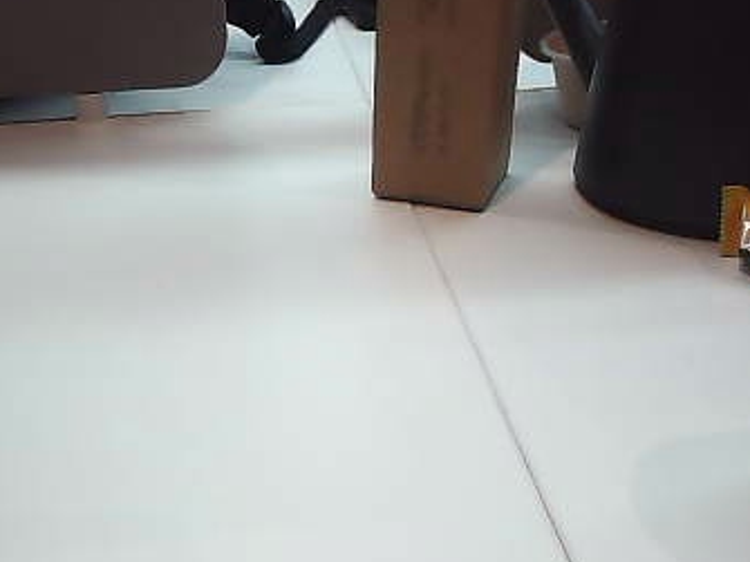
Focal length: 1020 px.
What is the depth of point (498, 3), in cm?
50.8
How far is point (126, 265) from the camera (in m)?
0.52
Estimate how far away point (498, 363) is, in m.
0.43
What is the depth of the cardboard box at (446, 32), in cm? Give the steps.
Real size ≈ 7.3 cm
Opposite edges: (379, 30), (520, 35)
Apparent size = √((520 - 379)² + (35 - 30)²) = 141 px
Depth = focal length · real size / apparent size = 1020 · 7.3 / 141 = 52.8 cm
